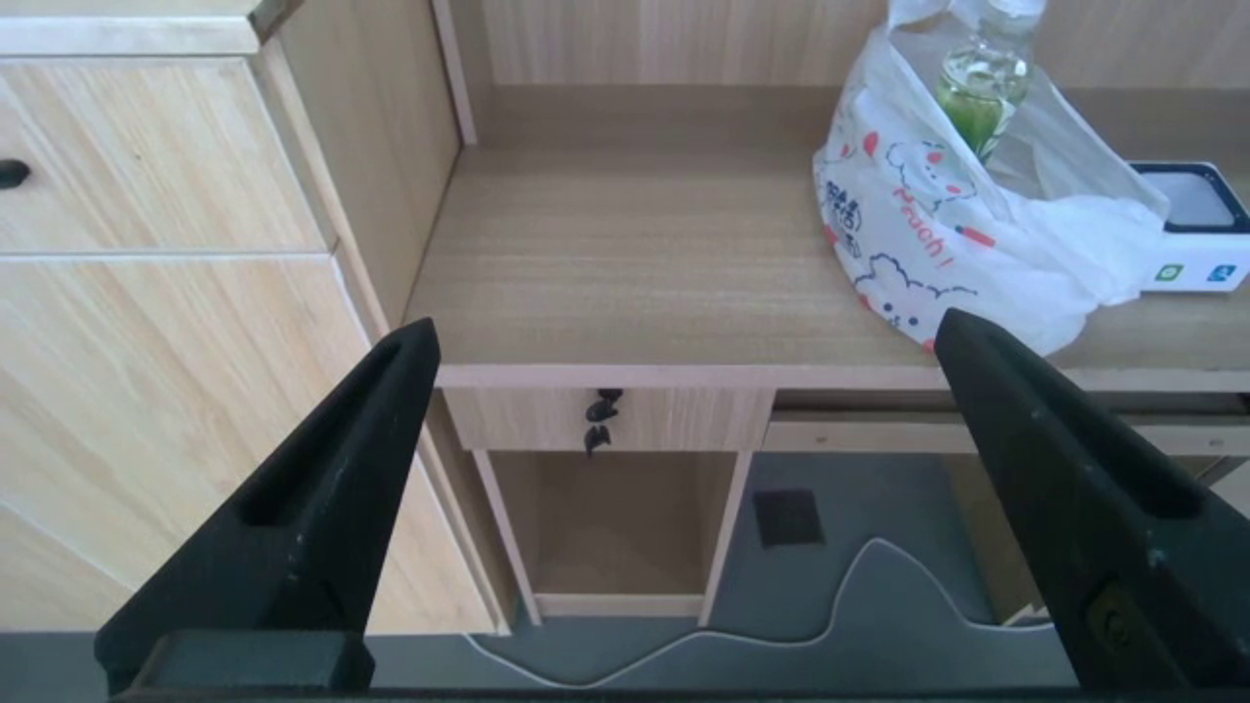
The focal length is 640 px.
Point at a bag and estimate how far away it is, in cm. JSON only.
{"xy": [938, 215], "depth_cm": 44.1}
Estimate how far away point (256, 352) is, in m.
0.471
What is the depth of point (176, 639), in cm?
6.5
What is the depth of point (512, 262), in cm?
54.1
